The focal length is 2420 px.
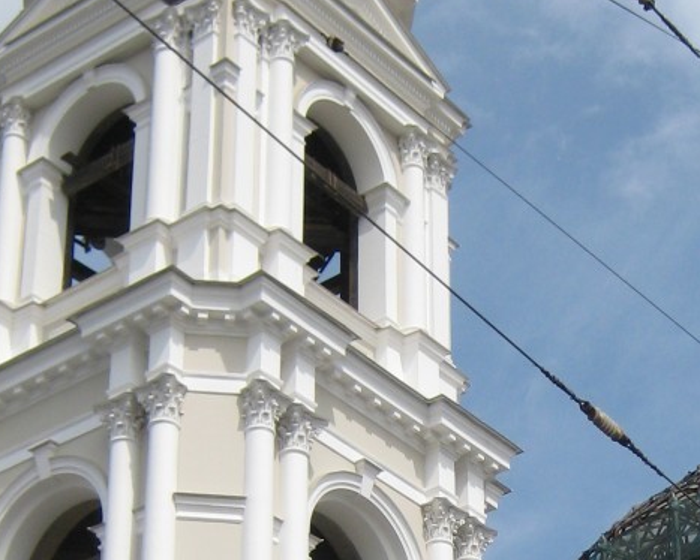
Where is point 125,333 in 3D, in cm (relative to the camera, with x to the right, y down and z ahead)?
(-288, 68, 3132)

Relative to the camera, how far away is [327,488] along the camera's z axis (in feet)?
104

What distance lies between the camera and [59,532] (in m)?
32.7

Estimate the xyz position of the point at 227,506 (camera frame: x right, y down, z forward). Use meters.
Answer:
(-1.51, 2.79, 29.87)

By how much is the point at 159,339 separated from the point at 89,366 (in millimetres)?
1440

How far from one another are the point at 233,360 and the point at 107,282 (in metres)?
2.83

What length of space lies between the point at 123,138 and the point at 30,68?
170cm

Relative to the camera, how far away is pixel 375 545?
107 ft

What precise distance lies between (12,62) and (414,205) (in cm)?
635

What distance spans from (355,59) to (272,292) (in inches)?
245

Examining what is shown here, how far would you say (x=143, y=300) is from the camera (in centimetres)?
3108

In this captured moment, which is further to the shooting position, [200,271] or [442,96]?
[442,96]

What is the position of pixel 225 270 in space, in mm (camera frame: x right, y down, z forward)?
(-1625, -127, 31818)

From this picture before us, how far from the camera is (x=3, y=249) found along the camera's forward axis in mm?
34525

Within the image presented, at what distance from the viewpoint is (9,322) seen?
111 ft

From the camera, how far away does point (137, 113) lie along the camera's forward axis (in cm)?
3432

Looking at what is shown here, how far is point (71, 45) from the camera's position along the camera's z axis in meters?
35.6

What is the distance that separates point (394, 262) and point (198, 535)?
695 centimetres

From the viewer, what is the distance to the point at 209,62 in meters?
33.7

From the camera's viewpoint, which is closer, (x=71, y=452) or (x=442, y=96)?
(x=71, y=452)
